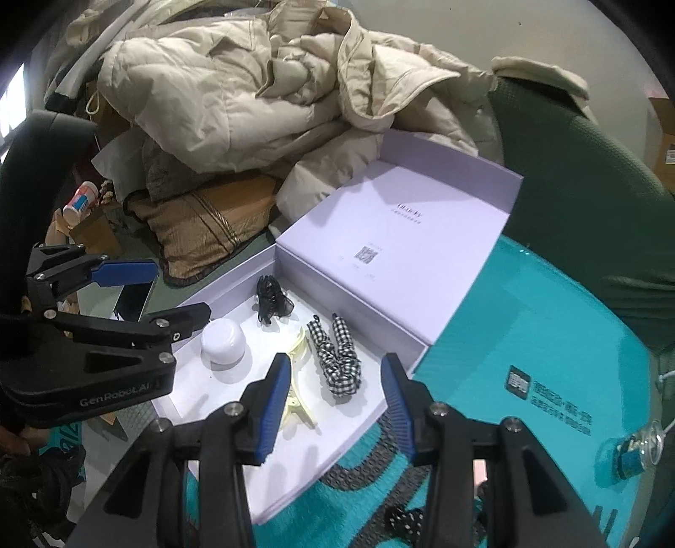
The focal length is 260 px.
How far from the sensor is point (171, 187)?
343mm

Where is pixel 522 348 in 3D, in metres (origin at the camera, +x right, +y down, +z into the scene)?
(0.257, 0.078, 0.283)

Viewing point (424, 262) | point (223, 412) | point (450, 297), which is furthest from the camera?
point (424, 262)

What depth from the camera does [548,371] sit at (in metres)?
0.256

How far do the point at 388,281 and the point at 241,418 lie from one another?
21.2 cm

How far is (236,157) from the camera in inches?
12.88

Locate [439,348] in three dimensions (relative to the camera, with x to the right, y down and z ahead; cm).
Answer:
(12.4, 6.7, 28.7)

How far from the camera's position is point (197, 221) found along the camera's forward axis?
349 mm

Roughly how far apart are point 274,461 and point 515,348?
1.055 ft

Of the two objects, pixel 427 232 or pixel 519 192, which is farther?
pixel 519 192

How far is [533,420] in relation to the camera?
0.709 ft

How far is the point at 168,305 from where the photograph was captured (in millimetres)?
325

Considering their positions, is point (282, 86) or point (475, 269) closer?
point (475, 269)

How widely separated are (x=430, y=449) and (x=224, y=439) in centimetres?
6.1

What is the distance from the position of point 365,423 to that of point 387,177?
0.326 metres

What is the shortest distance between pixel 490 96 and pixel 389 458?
1.957 ft

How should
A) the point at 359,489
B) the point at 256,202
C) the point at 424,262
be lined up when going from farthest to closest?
the point at 256,202, the point at 424,262, the point at 359,489

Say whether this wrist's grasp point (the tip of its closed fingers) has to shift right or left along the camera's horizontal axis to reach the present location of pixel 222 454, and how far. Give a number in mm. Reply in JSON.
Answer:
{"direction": "left", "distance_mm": 32}

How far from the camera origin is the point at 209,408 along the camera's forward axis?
233 millimetres

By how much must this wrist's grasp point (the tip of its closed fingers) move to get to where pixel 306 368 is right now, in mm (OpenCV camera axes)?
(-31, 45, 139)

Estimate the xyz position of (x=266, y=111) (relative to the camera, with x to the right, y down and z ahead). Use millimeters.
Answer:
(-93, -245, 284)

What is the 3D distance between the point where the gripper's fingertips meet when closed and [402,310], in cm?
13.0

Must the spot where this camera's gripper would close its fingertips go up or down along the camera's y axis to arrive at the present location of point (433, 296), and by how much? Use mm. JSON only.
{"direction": "up", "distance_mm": 32}

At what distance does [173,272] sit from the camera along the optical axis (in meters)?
0.357

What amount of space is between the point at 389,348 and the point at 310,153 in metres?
0.315

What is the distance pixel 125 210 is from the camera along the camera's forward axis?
14.64 inches

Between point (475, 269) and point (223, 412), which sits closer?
point (223, 412)
